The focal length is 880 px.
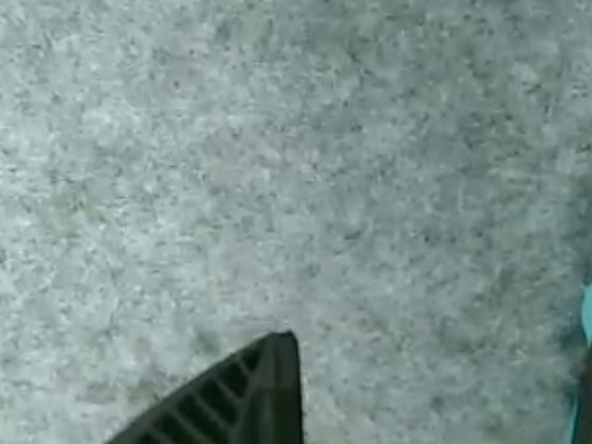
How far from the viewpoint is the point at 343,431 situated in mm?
206

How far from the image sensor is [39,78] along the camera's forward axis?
0.654ft

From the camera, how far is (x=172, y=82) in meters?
0.20

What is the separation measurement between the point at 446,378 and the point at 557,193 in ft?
0.16

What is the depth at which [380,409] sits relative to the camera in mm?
205

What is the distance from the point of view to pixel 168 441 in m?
0.11

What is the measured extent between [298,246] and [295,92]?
0.114 ft

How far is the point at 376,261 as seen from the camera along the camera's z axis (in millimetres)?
200

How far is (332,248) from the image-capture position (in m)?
0.20

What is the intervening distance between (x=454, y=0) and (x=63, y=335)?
0.384ft

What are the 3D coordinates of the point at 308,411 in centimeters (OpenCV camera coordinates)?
(0.3, 4.4, 20.6)

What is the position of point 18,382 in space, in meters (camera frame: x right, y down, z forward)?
(-0.064, 0.037, 0.210)

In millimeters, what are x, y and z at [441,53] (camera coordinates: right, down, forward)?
(32, -37, 193)

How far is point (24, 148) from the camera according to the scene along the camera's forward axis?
202 millimetres

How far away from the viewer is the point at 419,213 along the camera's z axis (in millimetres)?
198

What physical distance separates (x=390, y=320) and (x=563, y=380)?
0.141ft

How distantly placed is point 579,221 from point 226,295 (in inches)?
3.24

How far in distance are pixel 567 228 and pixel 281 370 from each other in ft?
0.32
